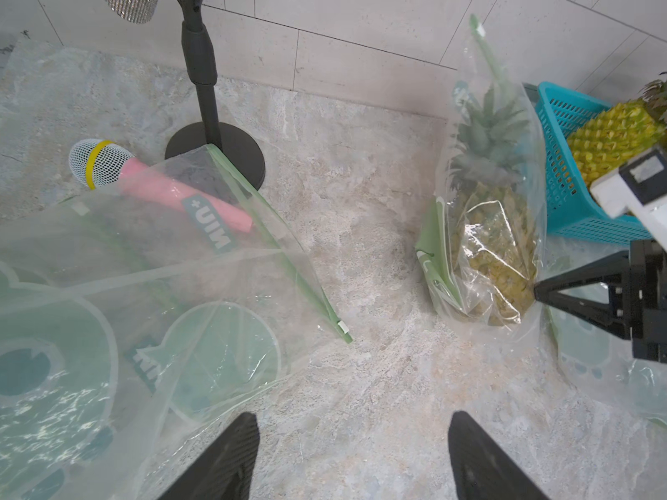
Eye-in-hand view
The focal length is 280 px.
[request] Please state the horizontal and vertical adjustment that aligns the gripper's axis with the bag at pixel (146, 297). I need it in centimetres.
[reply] The in-plane displacement from the gripper axis to the bag at pixel (146, 297) amounts to 20.3 cm left and 6.3 cm down.
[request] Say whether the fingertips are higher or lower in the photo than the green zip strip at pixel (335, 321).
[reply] The fingertips are lower in the photo.
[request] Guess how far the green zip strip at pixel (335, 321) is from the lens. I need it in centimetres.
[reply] That's 31.7 cm.
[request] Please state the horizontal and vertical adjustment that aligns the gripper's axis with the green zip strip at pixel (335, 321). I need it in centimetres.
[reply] Aligning the claw with the green zip strip at pixel (335, 321) in gripper coordinates takes 2.4 cm left and 11.2 cm down.
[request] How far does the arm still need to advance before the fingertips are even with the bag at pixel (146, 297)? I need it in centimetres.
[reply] Looks like 16.5 cm.
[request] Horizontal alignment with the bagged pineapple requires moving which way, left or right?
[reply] right
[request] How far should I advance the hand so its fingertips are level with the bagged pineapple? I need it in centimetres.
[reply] Estimated 21.3 cm.
